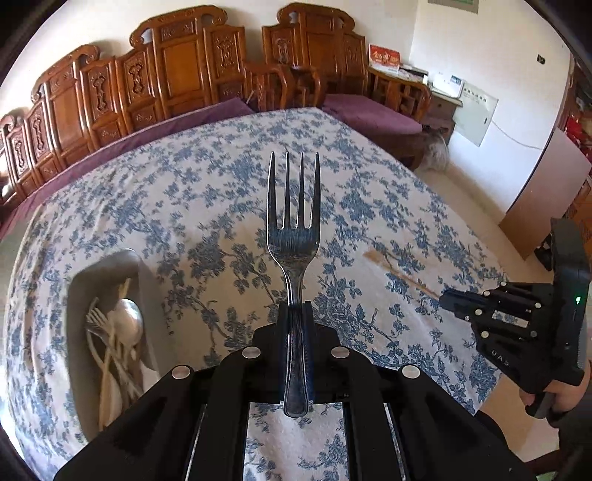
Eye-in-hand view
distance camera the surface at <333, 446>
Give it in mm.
It's 152 mm away.
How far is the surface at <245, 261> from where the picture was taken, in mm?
It's about 273 mm away.
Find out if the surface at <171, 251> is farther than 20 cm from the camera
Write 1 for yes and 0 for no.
1
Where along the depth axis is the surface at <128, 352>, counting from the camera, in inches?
Estimated at 7.2 in.
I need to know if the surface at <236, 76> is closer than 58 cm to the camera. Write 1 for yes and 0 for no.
0
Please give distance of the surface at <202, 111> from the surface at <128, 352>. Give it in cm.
Just about 110.8 cm.
